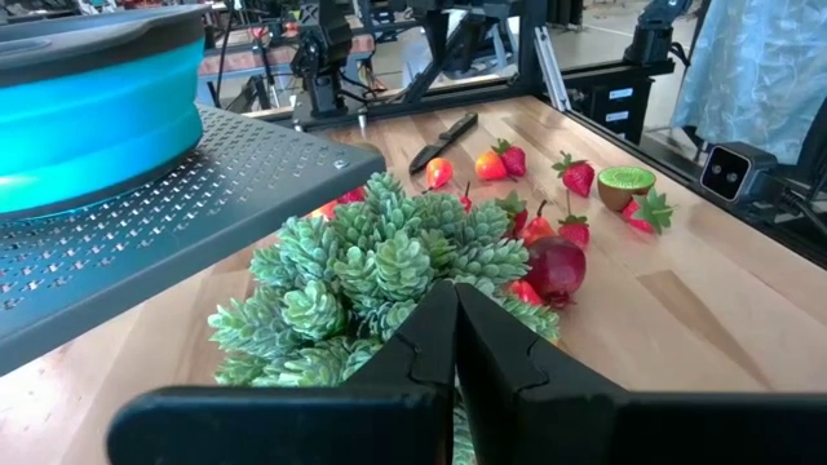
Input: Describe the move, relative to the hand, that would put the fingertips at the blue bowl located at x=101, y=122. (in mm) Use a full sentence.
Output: My fingers reach the blue bowl once I move 163 millimeters left, 39 millimeters up and 110 millimeters forward.
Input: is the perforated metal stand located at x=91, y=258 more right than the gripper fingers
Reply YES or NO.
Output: NO
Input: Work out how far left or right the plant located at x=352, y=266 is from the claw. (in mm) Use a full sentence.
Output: To be in line with the plant located at x=352, y=266, the fingertips should slide 36 millimeters left.
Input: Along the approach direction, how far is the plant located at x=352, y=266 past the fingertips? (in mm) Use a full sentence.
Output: For the fingertips to be even with the plant located at x=352, y=266, the arm must advance 57 millimeters.
